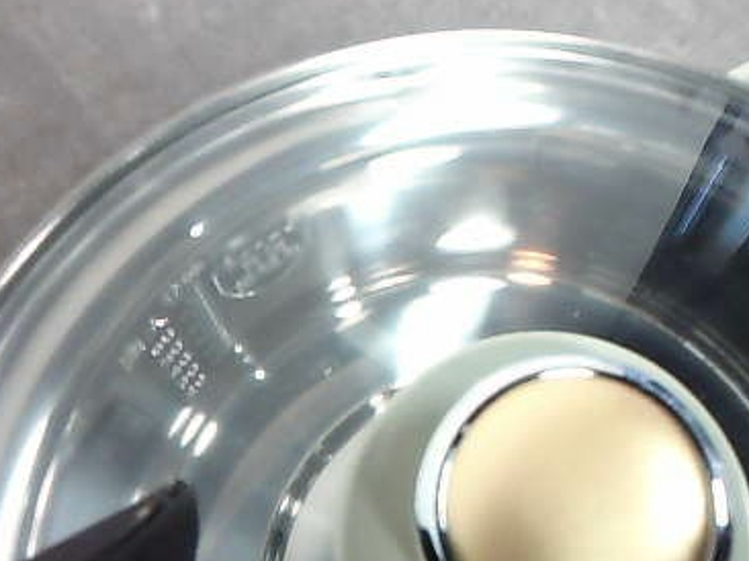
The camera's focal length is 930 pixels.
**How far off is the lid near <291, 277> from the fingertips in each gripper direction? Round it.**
5 cm to the left, 0 cm up and 10 cm forward.

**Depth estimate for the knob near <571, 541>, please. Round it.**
It's about 13 cm away.

